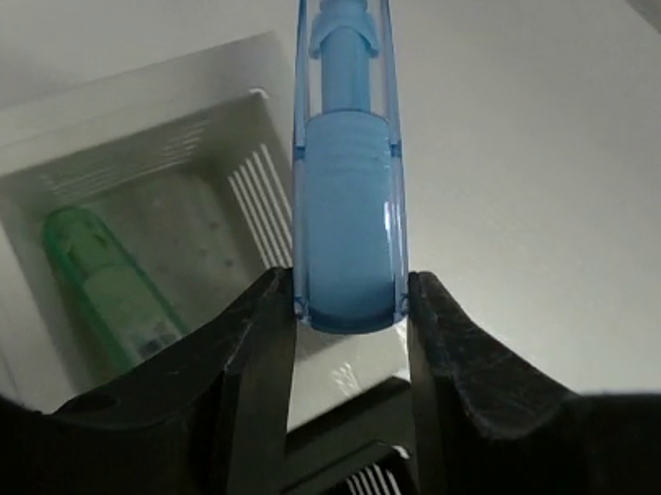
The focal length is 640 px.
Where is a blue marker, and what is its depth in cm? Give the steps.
Pixel: (348, 187)
Opposite edges: (294, 148), (401, 148)
Apparent size = 401 - 294 = 107 px
True size ~ 2.4 cm
Distance = focal length * true size / apparent size = 640 * 2.4 / 107 = 14.4 cm
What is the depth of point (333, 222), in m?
0.138
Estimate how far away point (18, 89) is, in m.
0.270
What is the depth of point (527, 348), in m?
0.344
